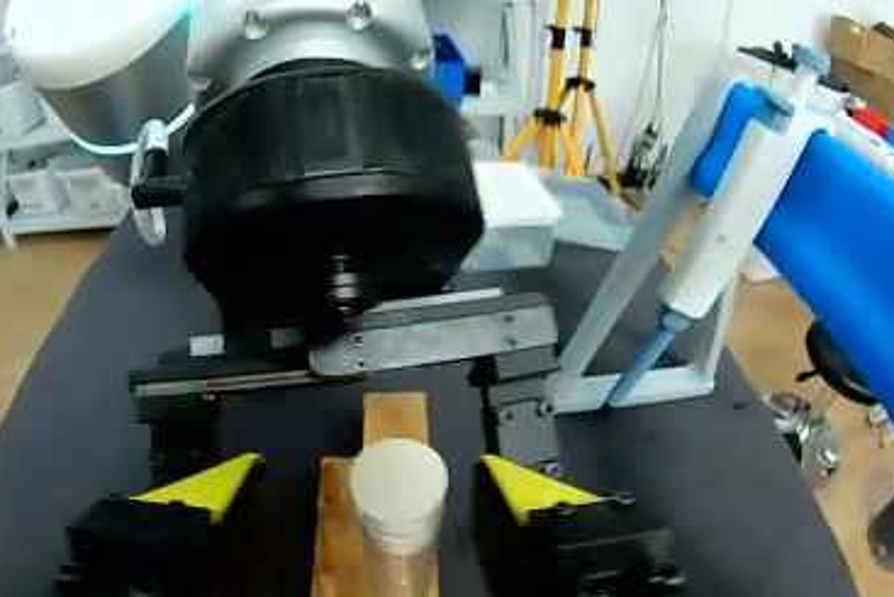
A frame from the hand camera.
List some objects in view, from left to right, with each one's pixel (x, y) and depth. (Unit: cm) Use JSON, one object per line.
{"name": "white plastic box", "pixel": [30, 181], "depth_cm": 191.2}
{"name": "white metal shelf", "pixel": [69, 220], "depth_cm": 199.7}
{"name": "white plastic box", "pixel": [88, 191], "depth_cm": 190.8}
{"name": "white plastic box", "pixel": [520, 215], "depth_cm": 50.7}

